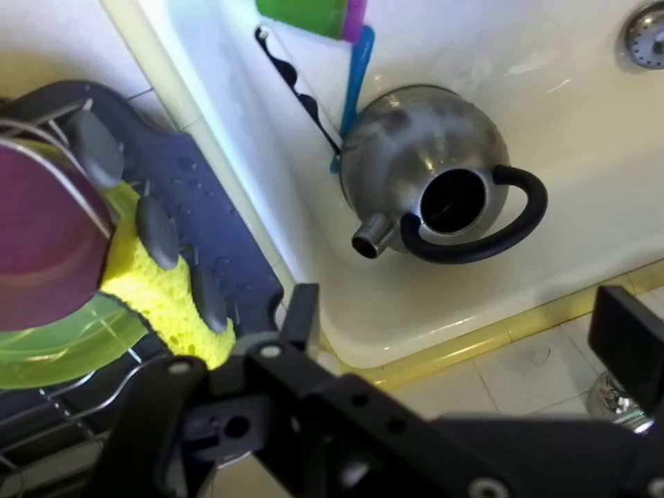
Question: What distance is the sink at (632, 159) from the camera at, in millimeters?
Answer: ~653 millimeters

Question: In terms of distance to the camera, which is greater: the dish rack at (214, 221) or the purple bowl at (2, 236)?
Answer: the dish rack

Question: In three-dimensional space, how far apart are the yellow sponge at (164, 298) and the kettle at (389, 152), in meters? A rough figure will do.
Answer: ~0.32 meters

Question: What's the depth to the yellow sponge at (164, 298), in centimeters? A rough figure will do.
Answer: ~29 centimeters

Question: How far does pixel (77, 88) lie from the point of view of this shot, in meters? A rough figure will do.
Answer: ~0.35 meters

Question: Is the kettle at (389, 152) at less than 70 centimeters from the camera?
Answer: yes

